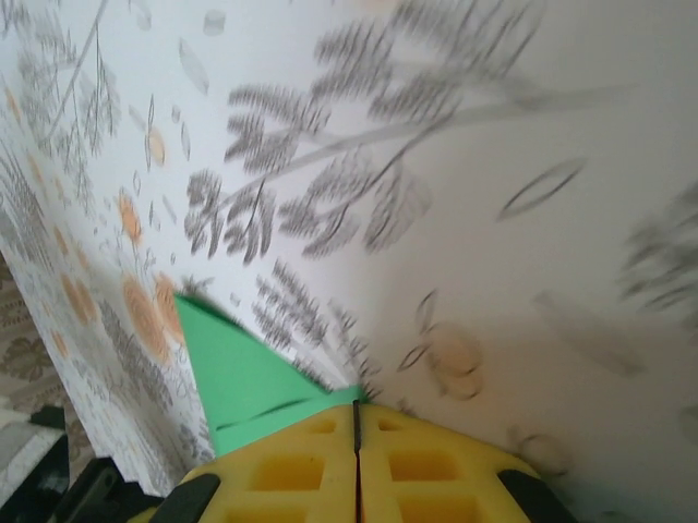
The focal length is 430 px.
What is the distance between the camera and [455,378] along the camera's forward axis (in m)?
0.071

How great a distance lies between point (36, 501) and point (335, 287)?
18.1 cm

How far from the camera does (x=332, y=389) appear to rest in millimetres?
99

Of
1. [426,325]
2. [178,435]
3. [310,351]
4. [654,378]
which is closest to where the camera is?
[654,378]

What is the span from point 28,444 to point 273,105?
175 mm

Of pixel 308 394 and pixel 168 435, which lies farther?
pixel 168 435

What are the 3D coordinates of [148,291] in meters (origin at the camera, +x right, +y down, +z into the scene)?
(-0.081, 0.012, 0.169)

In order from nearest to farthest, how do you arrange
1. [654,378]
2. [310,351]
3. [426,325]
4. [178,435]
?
[654,378] < [426,325] < [310,351] < [178,435]

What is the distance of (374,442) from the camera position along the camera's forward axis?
0.071 meters

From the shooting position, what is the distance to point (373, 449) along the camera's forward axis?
6.9 cm

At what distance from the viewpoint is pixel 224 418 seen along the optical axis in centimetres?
15.1

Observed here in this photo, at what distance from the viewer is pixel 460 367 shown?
69 mm

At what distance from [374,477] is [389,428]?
1.8 centimetres

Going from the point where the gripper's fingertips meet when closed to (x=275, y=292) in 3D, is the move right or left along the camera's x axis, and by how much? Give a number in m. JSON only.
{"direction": "left", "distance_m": 0.020}

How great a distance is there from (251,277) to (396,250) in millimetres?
50

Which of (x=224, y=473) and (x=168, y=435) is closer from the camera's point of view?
(x=224, y=473)

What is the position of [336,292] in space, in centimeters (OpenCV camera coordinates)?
(-0.3, 0.6, 8.5)

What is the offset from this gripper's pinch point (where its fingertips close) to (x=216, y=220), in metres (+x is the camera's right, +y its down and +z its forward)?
(-0.036, -0.046, 0.017)

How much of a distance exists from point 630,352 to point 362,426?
4.6 cm

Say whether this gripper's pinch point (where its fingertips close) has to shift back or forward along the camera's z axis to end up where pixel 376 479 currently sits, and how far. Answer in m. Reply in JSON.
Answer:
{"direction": "back", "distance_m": 0.033}

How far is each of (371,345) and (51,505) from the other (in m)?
0.198

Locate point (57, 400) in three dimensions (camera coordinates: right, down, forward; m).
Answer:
(-0.454, 0.215, 0.648)

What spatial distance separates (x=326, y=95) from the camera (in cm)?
6.9

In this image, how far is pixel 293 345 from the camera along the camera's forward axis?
10.4cm

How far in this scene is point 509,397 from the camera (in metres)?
0.065

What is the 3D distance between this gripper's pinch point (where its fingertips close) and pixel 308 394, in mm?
18
